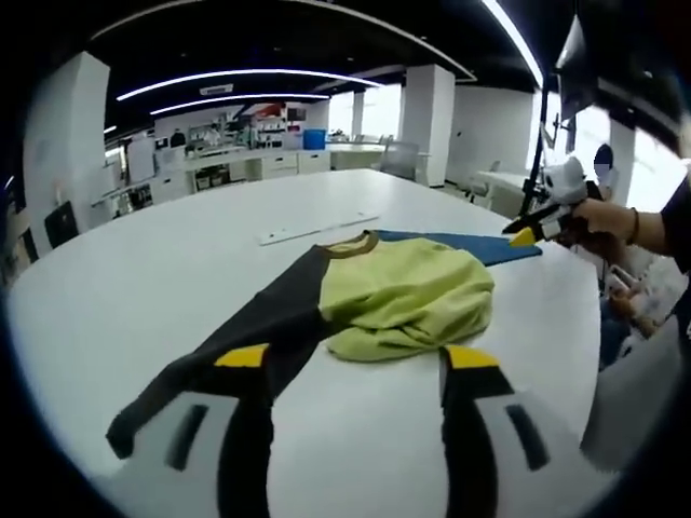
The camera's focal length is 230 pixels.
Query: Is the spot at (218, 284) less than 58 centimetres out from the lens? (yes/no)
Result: Yes
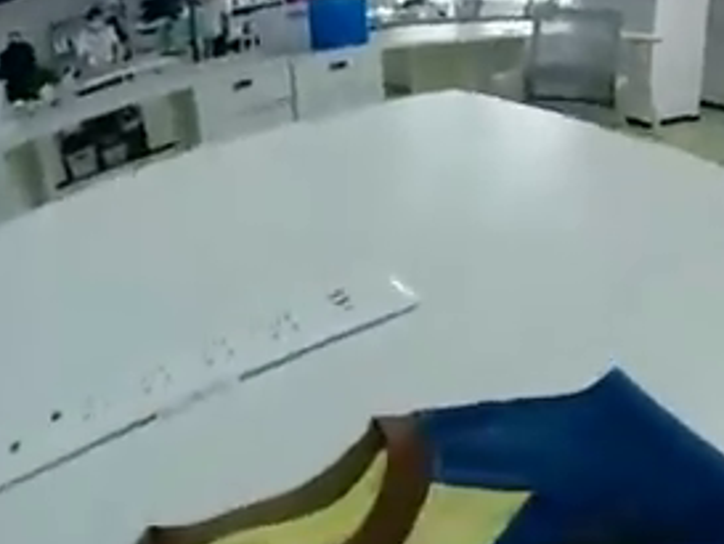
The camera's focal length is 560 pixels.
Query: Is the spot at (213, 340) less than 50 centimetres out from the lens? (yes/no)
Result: Yes
